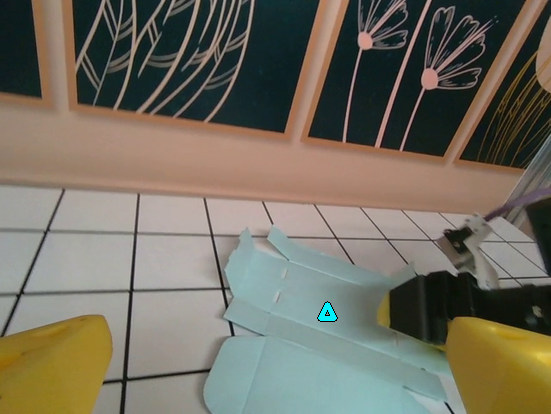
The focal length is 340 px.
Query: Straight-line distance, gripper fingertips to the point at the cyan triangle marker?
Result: around 330 millimetres
